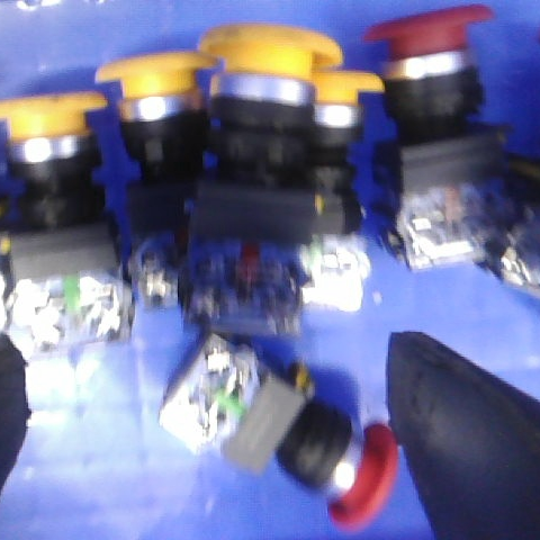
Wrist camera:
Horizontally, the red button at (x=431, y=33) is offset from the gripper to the right.
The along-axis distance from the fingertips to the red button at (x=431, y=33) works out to 7.7 centimeters.
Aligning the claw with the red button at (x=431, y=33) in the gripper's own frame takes 6.8 centimeters to the right and 7.3 centimeters up.
